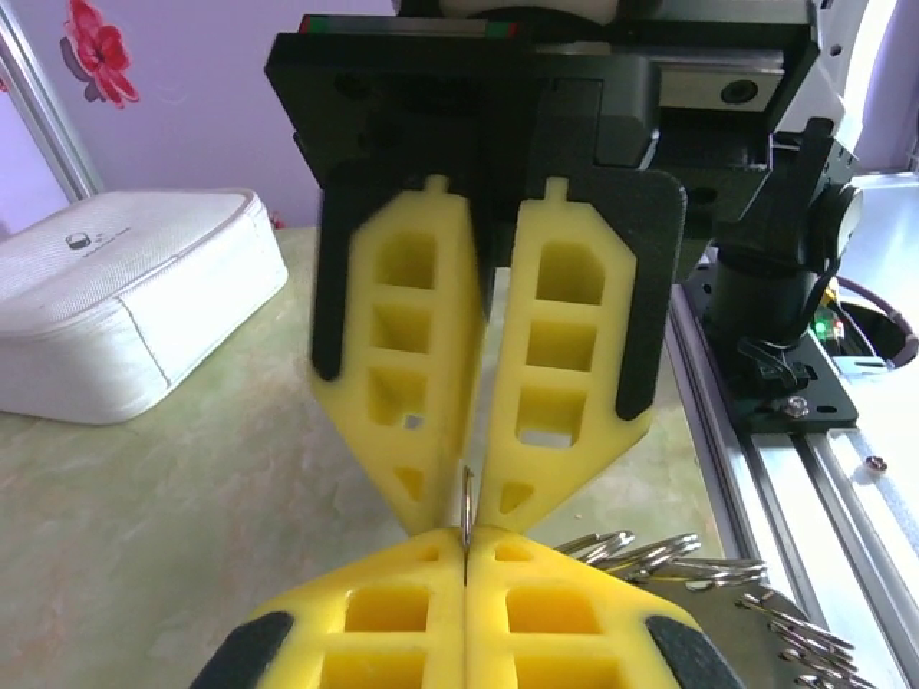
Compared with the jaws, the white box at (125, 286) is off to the left.
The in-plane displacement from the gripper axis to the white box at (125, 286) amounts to 258 mm to the left and 94 mm down.
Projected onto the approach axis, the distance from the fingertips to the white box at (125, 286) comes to 314 mm.
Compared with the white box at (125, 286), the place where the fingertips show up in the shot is lower.
